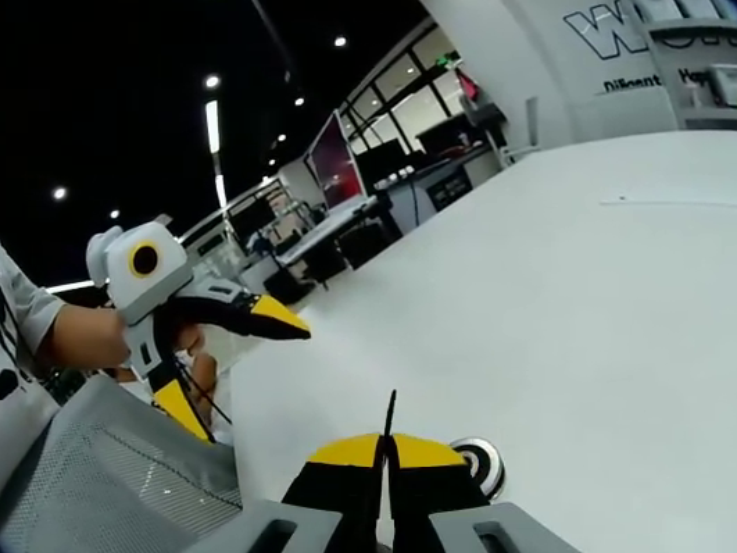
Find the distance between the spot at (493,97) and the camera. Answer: 2005 mm
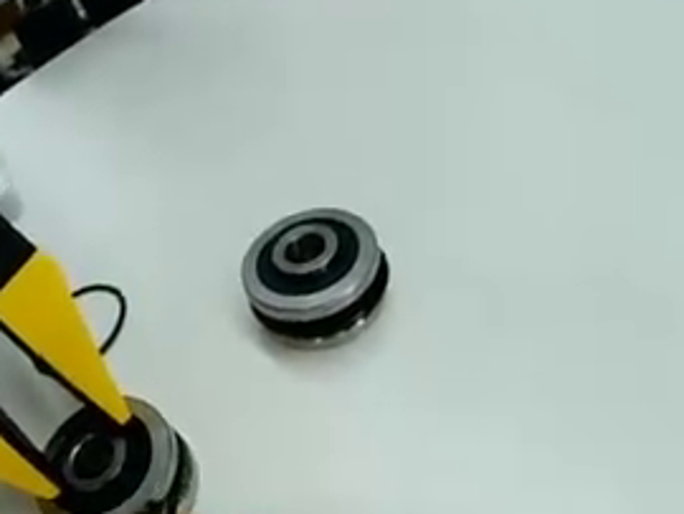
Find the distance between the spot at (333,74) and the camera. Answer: 280 mm
